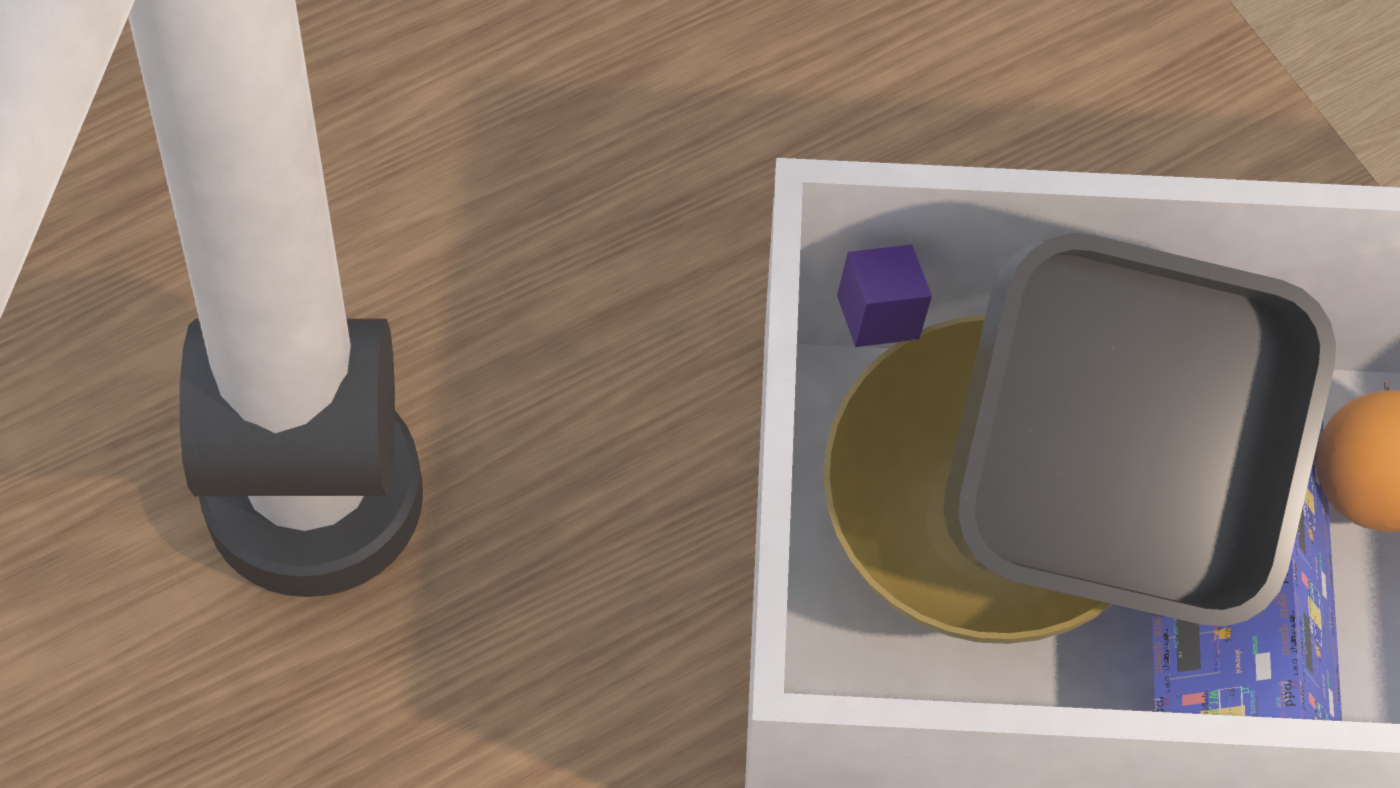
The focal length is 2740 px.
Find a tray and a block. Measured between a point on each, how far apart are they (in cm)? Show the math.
Tray: pixel (1140, 428), depth ≈ 134.1 cm
Block: pixel (884, 295), depth ≈ 137.7 cm
Gap across the image ≈ 14.0 cm
Depth gap = 137.7 - 134.1 = 3.6 cm
Total distance = √(gap across the image² + depth gap²) = √(14.0² + 3.6²) = 14.5 cm
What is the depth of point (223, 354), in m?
1.290
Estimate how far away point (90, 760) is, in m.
1.399
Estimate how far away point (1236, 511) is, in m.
1.344
